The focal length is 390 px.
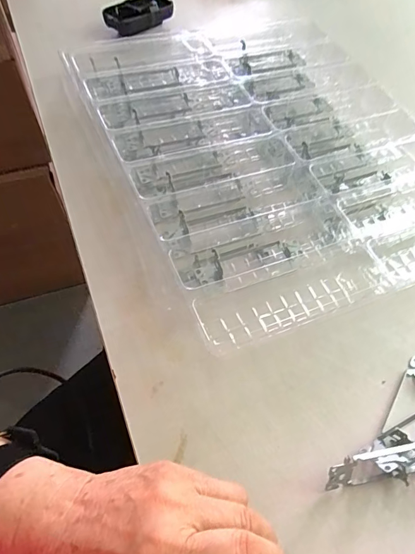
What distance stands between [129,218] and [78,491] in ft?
0.93

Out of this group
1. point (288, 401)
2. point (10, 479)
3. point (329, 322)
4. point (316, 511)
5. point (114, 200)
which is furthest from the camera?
point (114, 200)

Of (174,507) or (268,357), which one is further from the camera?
(268,357)

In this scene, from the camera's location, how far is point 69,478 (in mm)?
232

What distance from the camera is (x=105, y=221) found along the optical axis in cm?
43.5

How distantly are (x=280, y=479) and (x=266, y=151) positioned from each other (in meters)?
0.34

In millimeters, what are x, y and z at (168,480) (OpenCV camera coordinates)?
(-23, 120, 216)

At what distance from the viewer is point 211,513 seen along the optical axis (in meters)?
0.20

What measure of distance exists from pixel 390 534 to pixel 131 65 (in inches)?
22.53

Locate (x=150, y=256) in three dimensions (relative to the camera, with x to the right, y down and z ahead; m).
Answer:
(-0.056, -0.018, 0.408)

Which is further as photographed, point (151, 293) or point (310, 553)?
point (151, 293)

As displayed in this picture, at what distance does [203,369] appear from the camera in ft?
1.07

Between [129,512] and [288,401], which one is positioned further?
[288,401]

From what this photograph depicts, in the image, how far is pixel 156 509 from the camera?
0.19m

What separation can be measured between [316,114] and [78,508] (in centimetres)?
47.9

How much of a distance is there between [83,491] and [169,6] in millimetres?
700

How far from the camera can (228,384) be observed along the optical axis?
1.047 feet

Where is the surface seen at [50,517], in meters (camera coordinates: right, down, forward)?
(-0.087, 0.134, 0.208)

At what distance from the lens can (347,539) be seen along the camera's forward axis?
0.25 meters

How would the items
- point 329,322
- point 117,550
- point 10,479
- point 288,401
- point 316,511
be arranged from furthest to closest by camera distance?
point 329,322, point 288,401, point 316,511, point 10,479, point 117,550

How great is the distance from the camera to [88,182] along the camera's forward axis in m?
0.48

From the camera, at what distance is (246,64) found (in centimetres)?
53.2

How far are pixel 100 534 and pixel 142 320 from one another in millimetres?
196
